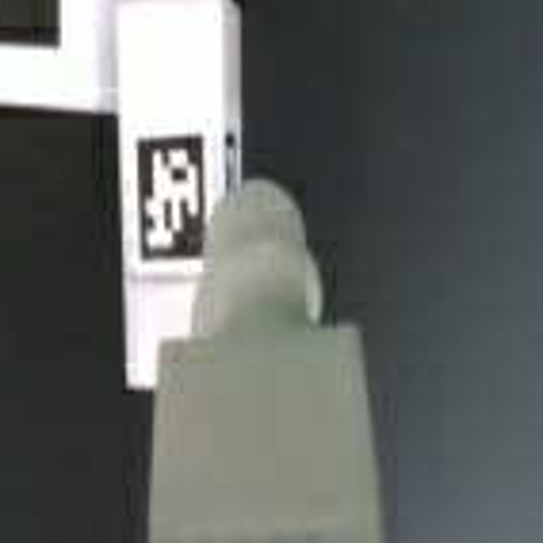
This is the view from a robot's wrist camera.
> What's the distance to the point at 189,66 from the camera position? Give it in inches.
6.4 inches
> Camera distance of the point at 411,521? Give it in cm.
19.9 centimeters
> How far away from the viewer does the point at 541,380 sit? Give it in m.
0.191 meters
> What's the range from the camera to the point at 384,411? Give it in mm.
197 millimeters
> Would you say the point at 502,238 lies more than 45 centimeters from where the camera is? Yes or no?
No
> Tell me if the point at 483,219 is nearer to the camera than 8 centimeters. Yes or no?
No
